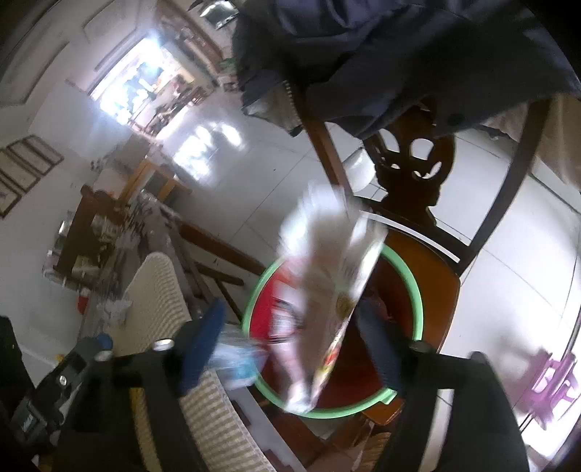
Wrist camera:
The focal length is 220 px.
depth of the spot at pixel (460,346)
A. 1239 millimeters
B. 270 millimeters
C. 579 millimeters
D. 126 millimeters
C
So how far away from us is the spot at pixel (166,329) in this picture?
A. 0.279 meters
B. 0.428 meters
A
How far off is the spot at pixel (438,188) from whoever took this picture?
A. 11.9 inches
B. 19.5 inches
A
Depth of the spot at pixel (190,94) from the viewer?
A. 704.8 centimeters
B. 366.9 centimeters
B
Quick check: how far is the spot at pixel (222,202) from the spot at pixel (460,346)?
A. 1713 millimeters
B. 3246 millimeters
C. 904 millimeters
A
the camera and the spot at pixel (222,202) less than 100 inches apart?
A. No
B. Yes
B
